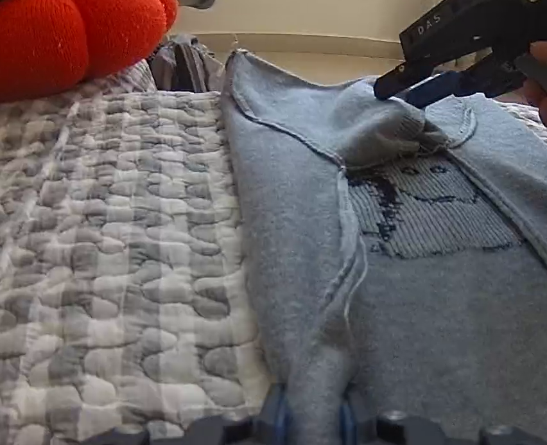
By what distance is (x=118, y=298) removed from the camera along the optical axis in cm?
20.4

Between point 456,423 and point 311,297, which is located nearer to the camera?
point 456,423

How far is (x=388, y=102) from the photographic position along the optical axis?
346 mm

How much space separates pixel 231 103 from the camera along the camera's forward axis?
0.386 m

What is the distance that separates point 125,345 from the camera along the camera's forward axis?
18.0cm

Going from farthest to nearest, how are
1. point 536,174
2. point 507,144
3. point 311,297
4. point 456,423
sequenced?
point 507,144 > point 536,174 > point 311,297 > point 456,423

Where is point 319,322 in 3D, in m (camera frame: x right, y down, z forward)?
(0.018, 0.038, 0.181)

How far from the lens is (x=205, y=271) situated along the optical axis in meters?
0.228

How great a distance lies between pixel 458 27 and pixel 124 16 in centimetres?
35.9

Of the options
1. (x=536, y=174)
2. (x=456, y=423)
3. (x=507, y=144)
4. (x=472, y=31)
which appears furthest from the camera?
(x=507, y=144)

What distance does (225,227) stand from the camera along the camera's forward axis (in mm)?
262

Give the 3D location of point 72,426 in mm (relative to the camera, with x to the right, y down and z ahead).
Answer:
(-71, 67, 144)

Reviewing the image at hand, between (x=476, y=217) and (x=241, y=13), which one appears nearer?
(x=476, y=217)

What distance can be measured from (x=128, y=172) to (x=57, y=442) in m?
0.198

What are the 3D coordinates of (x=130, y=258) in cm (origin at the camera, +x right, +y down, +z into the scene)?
(-7.0, 1.6, 22.9)

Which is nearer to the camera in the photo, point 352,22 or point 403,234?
point 403,234

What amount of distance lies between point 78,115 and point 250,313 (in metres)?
0.279

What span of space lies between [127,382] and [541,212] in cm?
25.0

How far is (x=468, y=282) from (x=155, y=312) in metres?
0.145

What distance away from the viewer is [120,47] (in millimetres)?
480

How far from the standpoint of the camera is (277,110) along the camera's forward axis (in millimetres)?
374

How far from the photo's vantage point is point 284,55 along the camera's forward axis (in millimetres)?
2198

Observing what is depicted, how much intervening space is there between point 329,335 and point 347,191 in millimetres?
118
